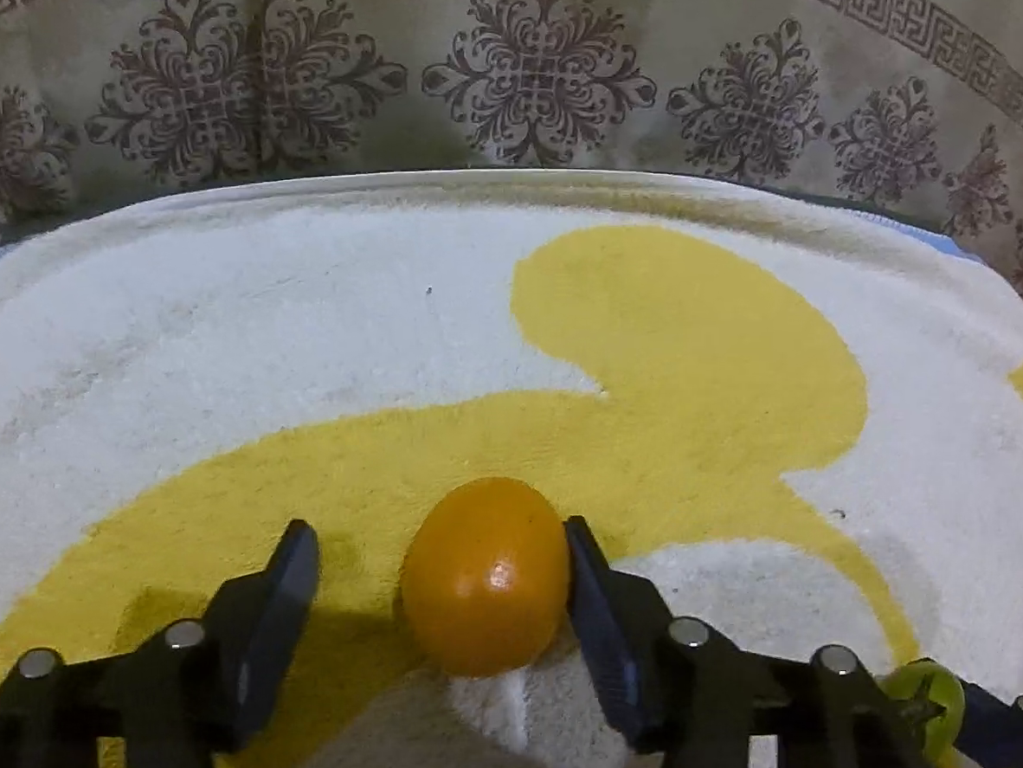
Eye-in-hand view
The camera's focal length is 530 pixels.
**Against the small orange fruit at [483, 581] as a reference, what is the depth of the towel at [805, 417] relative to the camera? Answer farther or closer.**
farther

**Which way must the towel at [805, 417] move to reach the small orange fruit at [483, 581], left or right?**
left

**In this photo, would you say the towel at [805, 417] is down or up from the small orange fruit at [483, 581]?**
up

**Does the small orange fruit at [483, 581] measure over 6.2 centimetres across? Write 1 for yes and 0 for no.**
0

